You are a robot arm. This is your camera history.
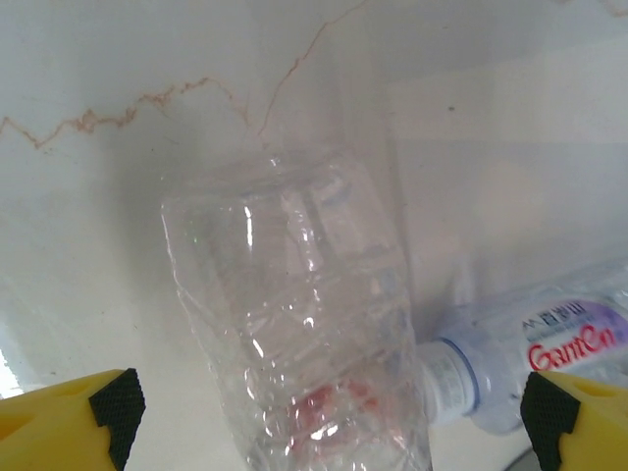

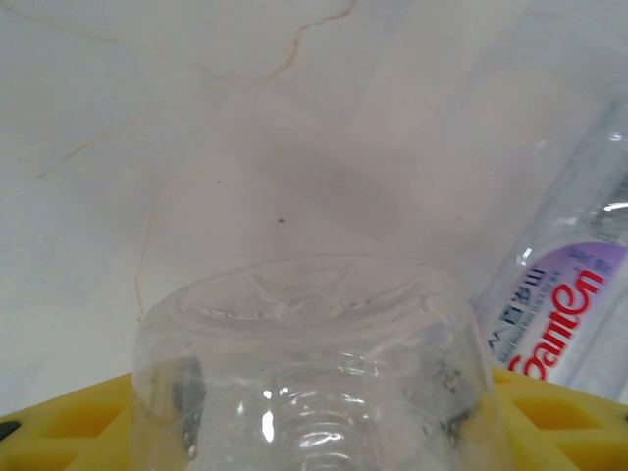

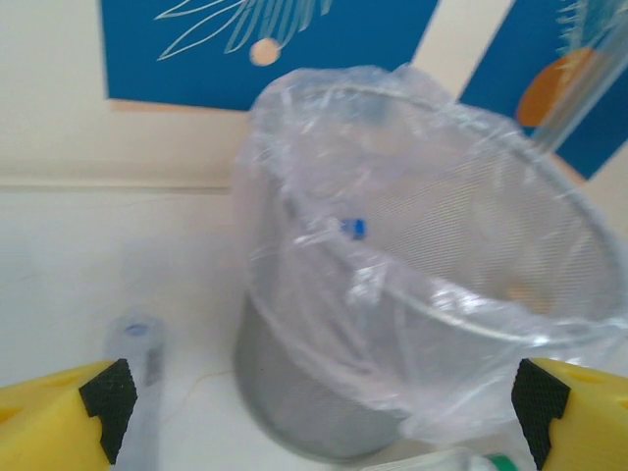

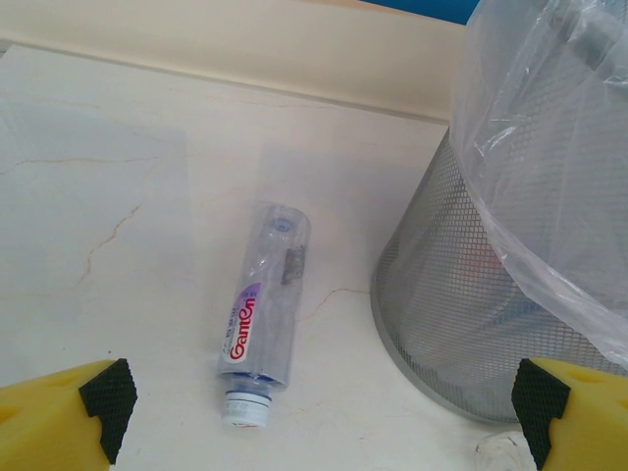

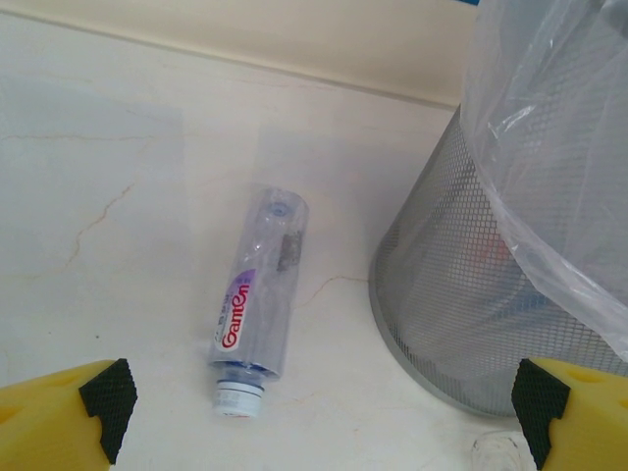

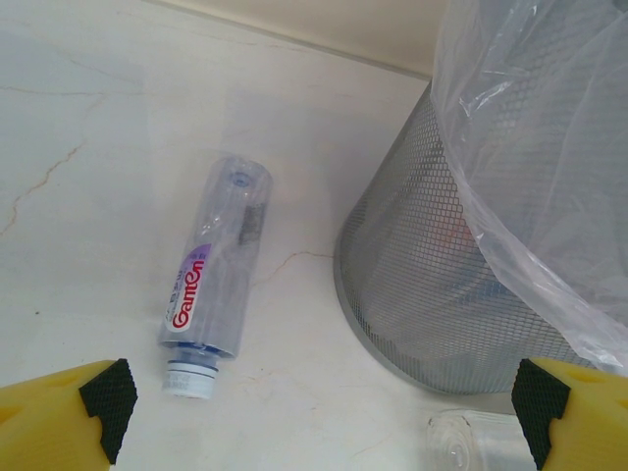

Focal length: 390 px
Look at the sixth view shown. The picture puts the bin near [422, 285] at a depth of 26.4 cm.
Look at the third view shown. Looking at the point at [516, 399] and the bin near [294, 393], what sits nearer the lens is the point at [516, 399].
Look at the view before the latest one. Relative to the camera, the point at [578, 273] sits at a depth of 14.9 cm.
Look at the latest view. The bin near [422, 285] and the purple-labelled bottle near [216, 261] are 14.3 cm apart.
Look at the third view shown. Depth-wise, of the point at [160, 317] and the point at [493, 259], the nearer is the point at [493, 259].
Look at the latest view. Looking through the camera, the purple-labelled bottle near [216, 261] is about 27.0 cm away.
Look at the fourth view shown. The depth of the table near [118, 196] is 38.2 cm.
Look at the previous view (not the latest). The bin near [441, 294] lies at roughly 28.2 cm from the camera.
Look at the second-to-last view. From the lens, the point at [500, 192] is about 16.8 cm away.
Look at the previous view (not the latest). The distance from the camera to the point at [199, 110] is 44.1 cm.
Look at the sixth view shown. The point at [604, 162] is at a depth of 10.8 cm.
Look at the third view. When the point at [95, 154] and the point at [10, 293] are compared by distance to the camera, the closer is the point at [10, 293].
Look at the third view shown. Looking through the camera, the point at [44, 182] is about 52.6 cm away.
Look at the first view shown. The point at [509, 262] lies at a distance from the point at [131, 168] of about 18.6 cm.
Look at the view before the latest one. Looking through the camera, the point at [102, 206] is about 34.8 cm away.
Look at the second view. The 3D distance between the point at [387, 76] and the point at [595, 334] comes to 13.9 cm.
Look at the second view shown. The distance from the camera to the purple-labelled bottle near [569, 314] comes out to 12.8 cm.
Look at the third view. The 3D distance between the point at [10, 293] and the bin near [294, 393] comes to 32.1 cm.
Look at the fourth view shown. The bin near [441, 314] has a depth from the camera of 29.4 cm.
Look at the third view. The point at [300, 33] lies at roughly 49.8 cm from the camera.
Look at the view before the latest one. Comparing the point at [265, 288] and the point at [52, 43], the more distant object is the point at [52, 43].
